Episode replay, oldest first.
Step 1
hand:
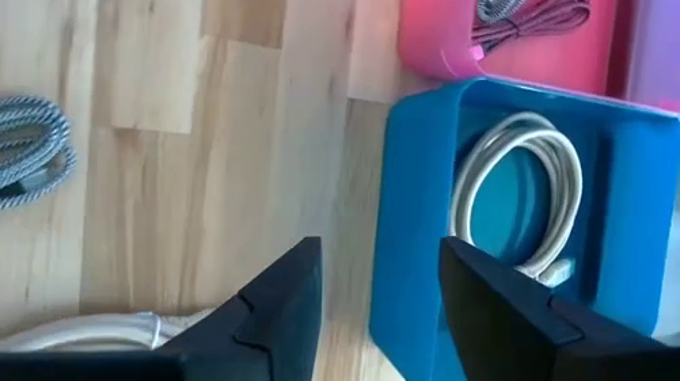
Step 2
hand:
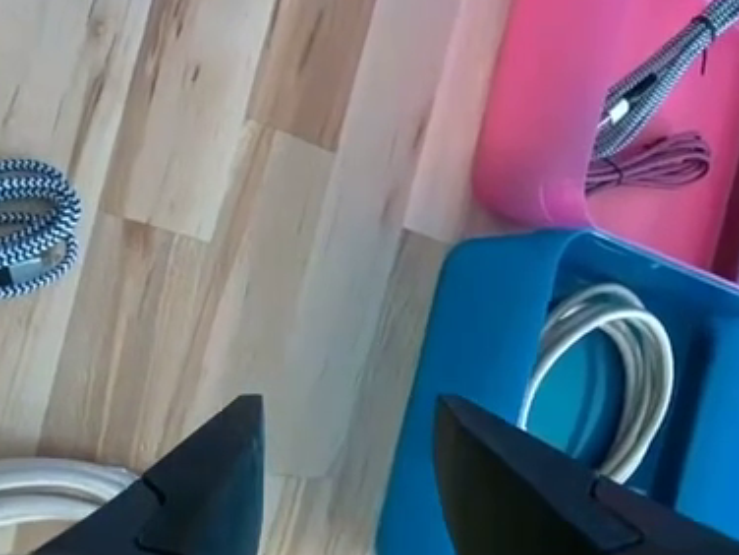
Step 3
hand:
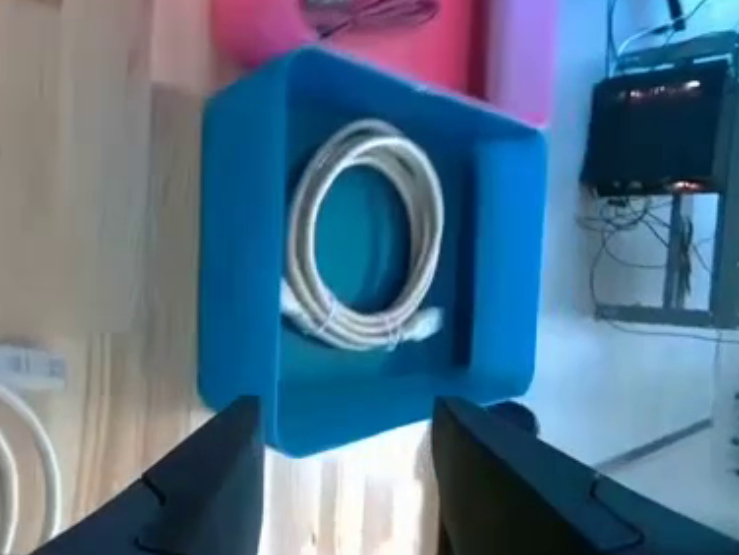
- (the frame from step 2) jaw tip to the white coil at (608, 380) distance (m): 0.333
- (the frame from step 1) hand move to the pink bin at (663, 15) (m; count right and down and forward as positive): [0.257, -0.054, 0.298]
